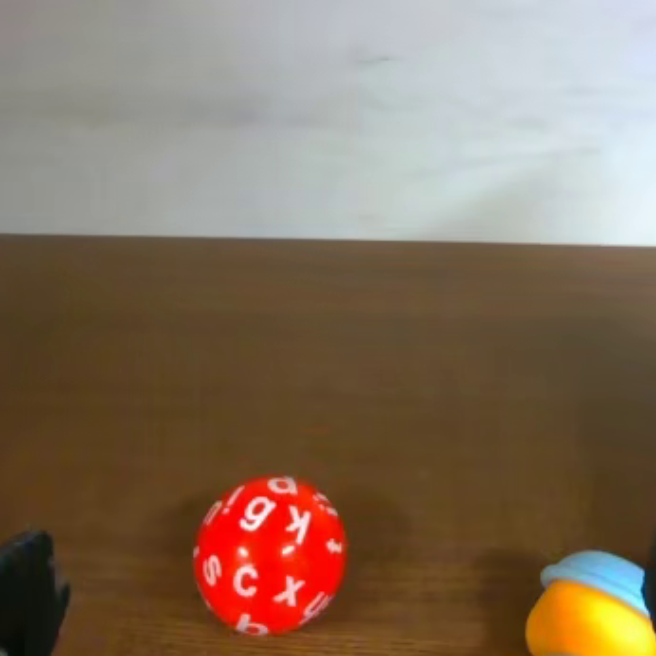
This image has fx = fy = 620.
Which way do you tap the blue cap at x=592, y=567, right or left in this view, to close the gap between it and the ball?
Left.
Which direction, right or left as seen in the image, should the blue cap at x=592, y=567 be nudged to get it farther from the ball?
Right.
